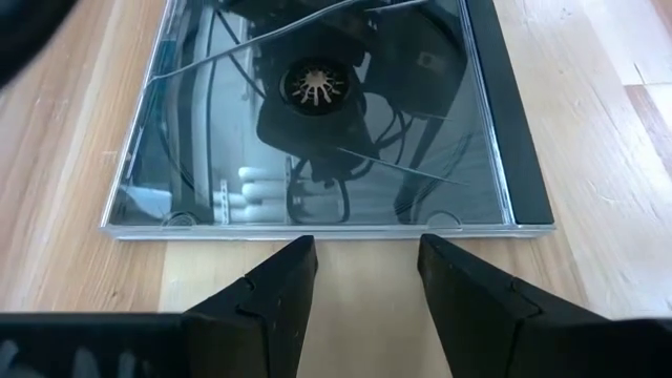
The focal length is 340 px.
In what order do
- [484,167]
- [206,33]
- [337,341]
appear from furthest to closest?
[206,33] > [484,167] > [337,341]

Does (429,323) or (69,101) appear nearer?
(429,323)

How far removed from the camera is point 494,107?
0.417 ft

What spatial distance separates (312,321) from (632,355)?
0.252ft

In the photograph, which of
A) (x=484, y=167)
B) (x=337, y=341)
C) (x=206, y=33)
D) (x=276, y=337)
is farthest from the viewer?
(x=206, y=33)

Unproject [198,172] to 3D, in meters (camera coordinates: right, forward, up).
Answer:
(-0.050, 0.121, 0.007)

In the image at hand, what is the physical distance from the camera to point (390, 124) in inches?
4.99

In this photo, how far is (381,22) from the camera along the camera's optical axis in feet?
0.476

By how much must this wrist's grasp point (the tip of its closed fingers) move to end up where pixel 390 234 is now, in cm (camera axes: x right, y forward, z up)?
(0.7, 0.2, 0.5)

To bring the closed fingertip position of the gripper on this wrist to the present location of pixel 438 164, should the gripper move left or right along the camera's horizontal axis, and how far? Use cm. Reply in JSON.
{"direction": "right", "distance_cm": 2.5}

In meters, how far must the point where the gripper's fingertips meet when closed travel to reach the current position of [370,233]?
0.006

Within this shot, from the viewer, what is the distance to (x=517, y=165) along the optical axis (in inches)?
4.62

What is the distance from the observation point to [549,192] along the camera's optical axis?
0.113m

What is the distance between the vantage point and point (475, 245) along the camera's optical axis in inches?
4.29

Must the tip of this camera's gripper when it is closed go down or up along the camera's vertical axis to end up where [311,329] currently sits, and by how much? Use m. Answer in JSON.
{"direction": "down", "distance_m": 0.021}

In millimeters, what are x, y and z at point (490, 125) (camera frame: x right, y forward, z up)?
(56, 124, 25)

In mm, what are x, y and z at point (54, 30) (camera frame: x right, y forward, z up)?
(-126, 149, 72)

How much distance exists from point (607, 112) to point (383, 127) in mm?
83

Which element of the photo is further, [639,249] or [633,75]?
[633,75]

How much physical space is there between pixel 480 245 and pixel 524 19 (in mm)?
104

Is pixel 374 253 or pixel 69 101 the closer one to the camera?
pixel 374 253

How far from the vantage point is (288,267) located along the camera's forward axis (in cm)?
8.0

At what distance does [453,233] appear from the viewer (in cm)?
11.1

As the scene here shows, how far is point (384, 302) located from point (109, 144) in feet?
0.373

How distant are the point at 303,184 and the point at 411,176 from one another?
37 mm

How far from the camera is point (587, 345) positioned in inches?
1.72

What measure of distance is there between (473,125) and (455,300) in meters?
0.071
